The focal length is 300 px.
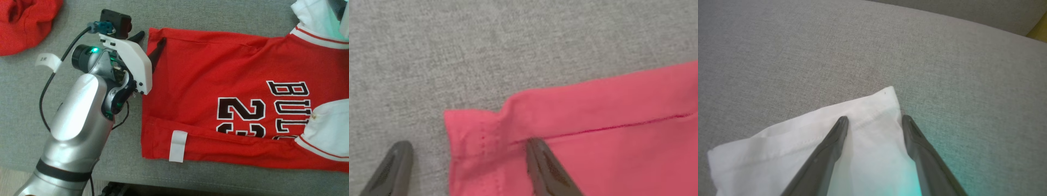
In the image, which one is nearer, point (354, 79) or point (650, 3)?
point (354, 79)

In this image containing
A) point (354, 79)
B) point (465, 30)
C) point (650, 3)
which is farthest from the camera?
point (650, 3)

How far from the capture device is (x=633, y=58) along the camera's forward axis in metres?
0.138

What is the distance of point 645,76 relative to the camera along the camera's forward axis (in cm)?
13.4

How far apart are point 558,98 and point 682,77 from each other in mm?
59

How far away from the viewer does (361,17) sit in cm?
10.3

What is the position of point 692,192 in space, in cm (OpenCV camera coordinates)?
(6.4, 3.6, 12.1)

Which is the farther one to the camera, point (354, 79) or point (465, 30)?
point (465, 30)

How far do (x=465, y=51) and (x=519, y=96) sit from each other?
27mm

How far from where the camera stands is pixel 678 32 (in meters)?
0.153

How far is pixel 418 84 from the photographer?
0.333 ft

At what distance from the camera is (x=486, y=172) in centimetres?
9.9

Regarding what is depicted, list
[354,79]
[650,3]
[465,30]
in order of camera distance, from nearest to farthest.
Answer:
1. [354,79]
2. [465,30]
3. [650,3]

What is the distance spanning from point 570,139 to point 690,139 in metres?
0.052

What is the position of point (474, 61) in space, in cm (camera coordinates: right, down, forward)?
(-1.9, -1.4, 11.2)

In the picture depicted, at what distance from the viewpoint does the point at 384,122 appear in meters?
0.093

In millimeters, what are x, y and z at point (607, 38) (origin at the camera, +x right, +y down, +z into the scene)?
(35, -25, 137)

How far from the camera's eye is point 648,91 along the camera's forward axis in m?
0.130

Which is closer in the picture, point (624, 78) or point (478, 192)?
point (478, 192)

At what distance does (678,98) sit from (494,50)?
0.079 metres

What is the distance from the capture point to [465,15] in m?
0.118

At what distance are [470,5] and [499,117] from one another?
49 mm

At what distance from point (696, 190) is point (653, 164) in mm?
20
